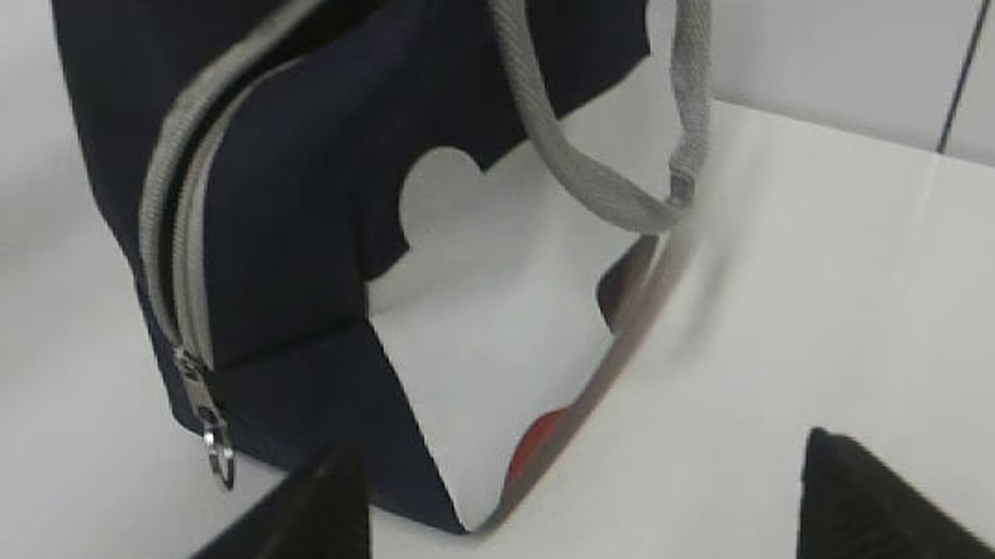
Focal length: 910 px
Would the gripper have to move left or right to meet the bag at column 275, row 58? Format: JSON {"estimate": "left"}
